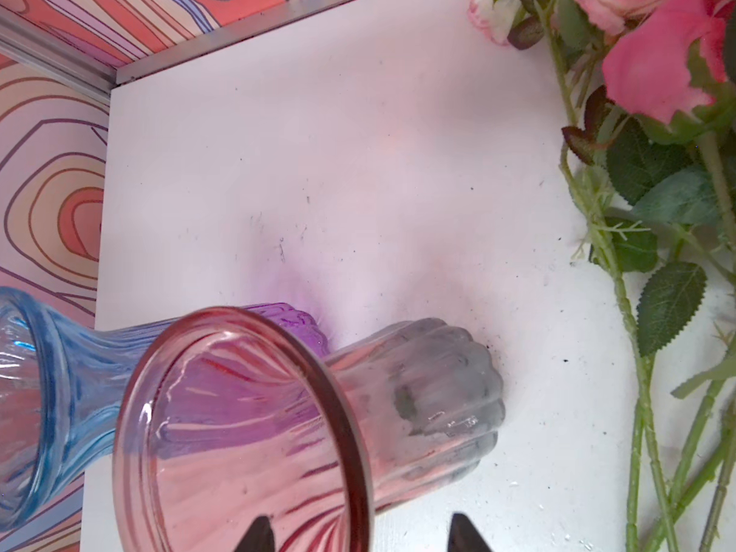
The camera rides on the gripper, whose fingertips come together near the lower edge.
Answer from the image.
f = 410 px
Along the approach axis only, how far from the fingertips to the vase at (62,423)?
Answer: 67 millimeters.
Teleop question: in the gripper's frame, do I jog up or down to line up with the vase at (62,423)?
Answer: Down.
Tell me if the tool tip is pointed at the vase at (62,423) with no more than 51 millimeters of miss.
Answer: No.
